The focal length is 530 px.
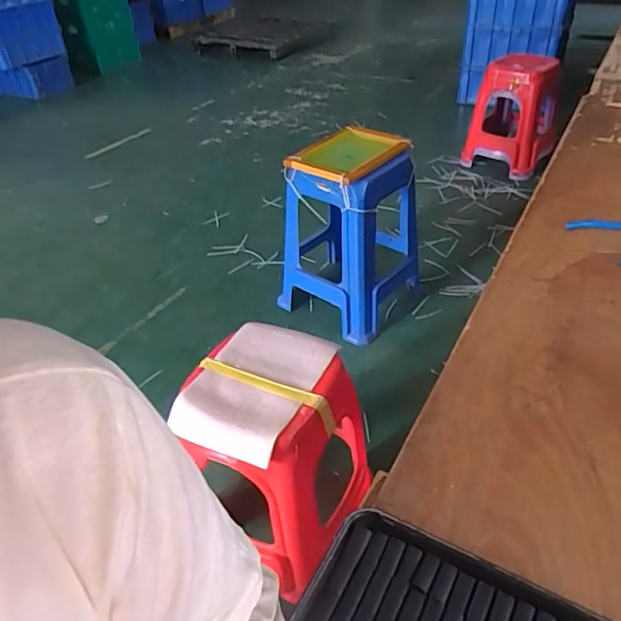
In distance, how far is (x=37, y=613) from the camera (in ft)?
0.653

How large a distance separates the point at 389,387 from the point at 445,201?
1458 mm

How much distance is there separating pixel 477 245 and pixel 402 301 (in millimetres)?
558

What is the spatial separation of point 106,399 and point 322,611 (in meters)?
0.305

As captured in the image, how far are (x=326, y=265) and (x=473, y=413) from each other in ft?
5.767

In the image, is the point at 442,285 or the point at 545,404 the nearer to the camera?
the point at 545,404

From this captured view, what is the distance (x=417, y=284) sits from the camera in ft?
6.961

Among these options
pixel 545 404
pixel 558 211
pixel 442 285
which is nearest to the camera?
pixel 545 404

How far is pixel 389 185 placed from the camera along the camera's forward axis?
5.871ft

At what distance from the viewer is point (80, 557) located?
0.671 feet

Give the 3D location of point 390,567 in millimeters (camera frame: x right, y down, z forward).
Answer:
(68, 216, 445)

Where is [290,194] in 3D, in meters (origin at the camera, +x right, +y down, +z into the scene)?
(-0.071, -0.405, 1.836)

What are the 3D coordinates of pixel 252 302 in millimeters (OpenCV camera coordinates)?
(-240, -34, 2182)

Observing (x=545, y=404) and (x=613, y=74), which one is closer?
(x=545, y=404)

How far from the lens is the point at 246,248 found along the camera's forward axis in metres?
2.447

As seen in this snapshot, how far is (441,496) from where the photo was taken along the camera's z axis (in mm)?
514

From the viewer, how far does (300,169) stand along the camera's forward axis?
66.19 inches

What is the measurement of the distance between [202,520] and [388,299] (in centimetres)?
187.2

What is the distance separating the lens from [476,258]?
7.493 ft

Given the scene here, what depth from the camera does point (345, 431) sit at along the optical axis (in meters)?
1.366

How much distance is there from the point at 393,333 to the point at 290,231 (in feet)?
1.756

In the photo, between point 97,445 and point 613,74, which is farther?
point 613,74

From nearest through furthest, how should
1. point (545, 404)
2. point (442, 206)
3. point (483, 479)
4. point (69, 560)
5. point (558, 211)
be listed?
point (69, 560) → point (483, 479) → point (545, 404) → point (558, 211) → point (442, 206)
